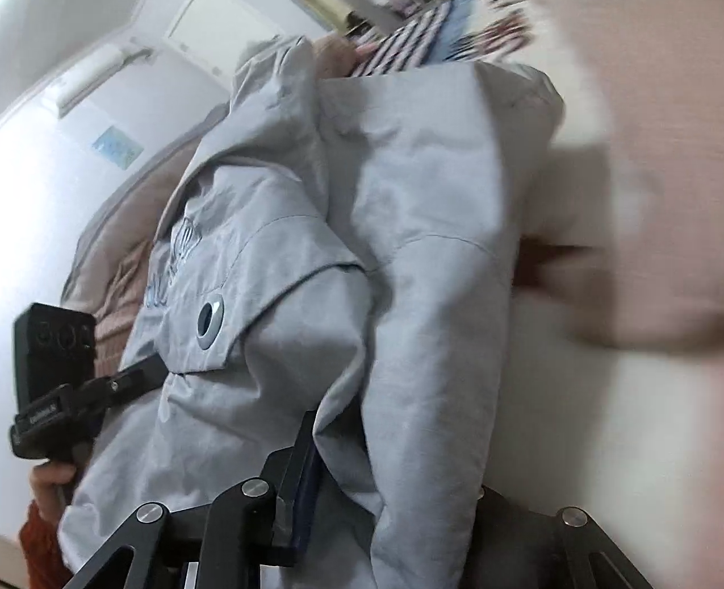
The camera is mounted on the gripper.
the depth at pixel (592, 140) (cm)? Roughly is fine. ~14 centimetres.
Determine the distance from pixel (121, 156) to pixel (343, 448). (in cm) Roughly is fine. ~318 centimetres.
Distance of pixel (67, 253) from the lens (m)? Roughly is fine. ~1.85 metres.
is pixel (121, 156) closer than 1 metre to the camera No.
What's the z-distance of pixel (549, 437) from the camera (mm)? ~92 millimetres.
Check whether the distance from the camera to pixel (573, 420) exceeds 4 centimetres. Yes.
